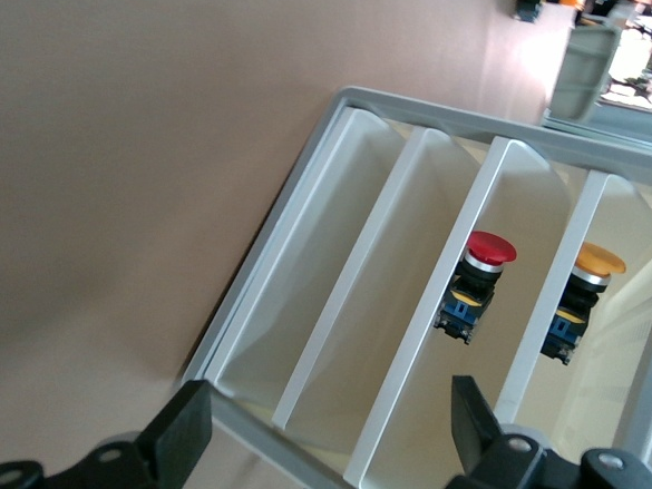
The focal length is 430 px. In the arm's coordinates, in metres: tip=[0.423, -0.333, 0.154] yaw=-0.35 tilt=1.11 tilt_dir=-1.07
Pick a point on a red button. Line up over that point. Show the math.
Red button: pixel (488, 248)
Going straight down, the gripper lands at: (91, 237)
Error right in the image ≈ 0.167 m
Error up in the image ≈ -0.058 m
Image right, in the arm's axes = (cos(yaw), sin(yaw)) = (cos(-0.35), sin(-0.35)) = (0.939, -0.343)
Image up, in the arm's axes = (-sin(yaw), cos(yaw)) = (0.343, 0.939)
Move = error right · image right + error up · image up = 0.167 · (0.939, -0.343) + (-0.058) · (0.343, 0.939) = (0.137, -0.112) m
Goal = tip + move = (0.423, -0.333) + (0.137, -0.112) = (0.560, -0.445) m
Length of the move = √(0.137² + (-0.112)²) = 0.177 m
Lined up already (within 0.02 m)? 0.177 ≥ 0.02, so no
